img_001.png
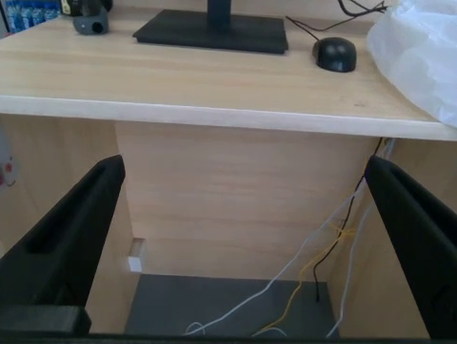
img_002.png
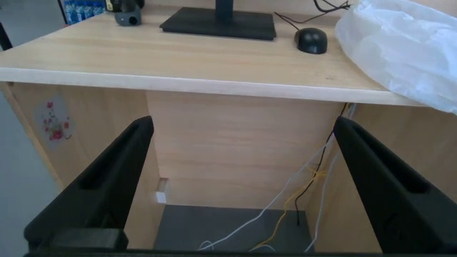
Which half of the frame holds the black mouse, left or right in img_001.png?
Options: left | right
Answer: right
